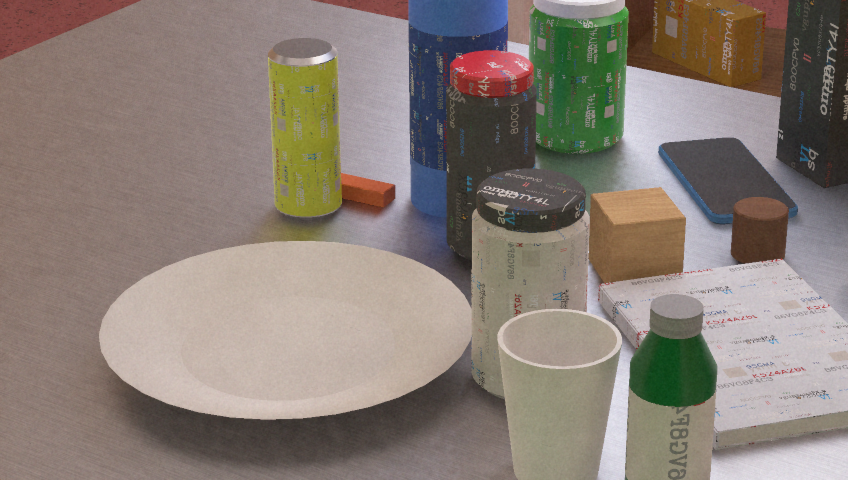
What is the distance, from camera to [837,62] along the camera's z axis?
58.13 inches

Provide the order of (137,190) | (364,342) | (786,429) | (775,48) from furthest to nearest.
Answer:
(775,48) → (137,190) → (364,342) → (786,429)

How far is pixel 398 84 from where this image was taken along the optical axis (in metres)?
1.739

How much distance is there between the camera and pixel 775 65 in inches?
105.89

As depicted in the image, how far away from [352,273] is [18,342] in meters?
0.240

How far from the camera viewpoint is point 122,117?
5.485 ft

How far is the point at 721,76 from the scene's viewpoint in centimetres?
262.3

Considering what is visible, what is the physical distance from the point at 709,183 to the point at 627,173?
74 mm

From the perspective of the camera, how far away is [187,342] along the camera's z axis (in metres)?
1.293

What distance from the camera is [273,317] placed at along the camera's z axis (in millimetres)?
1325

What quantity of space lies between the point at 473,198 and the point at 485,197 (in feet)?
0.652

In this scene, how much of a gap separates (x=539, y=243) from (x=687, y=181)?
1.247 feet

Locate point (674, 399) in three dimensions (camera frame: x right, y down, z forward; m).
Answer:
(0.142, 0.090, 1.072)

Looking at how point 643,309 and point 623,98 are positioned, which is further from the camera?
point 623,98

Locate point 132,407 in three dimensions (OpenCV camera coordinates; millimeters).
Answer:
(-189, 108, 1224)

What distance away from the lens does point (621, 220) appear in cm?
134.5

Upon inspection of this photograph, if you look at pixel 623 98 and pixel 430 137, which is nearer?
pixel 430 137
